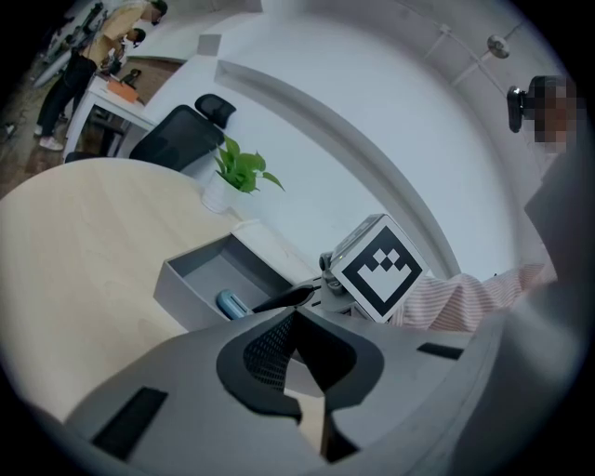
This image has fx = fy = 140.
(1) How far back from the lens is the spot at pixel 219,138? Roughly is fine.
Solution: 0.74 m.
(2) How far back from the lens is the spot at pixel 277,249? Roughly is fine.
Solution: 0.29 m.
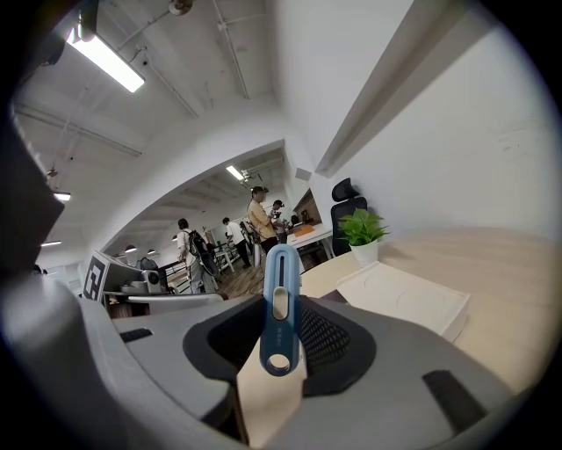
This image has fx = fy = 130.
(3) How far back from the lens is the spot at pixel 219,232? Roughly is fine.
Solution: 5.06 m.
(4) How far back from the lens is the spot at pixel 379,206? Roughly is fine.
Solution: 0.87 m.
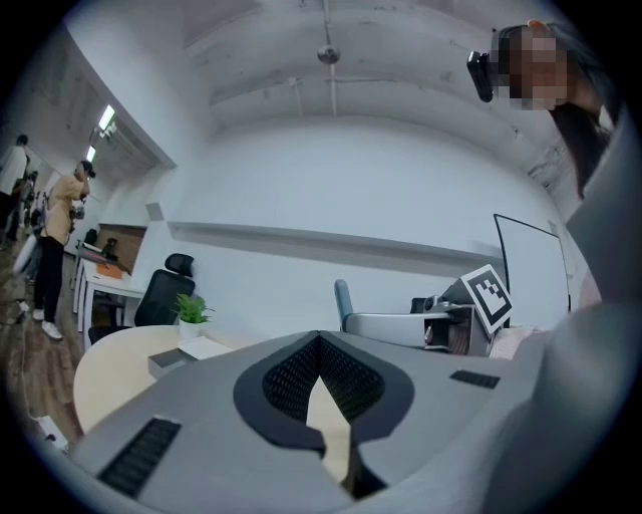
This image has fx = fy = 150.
(5) How far back from the lens is the spot at pixel 237,165? Roughly is fine.
Solution: 1.31 m.
(6) How far back from the lens is the spot at pixel 441,139? Roughly is fine.
Solution: 1.17 m.
